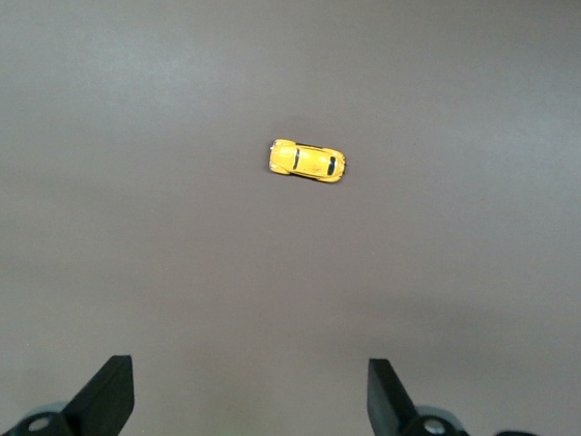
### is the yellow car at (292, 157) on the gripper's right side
Yes.

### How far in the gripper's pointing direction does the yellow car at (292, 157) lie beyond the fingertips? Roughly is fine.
41 centimeters.

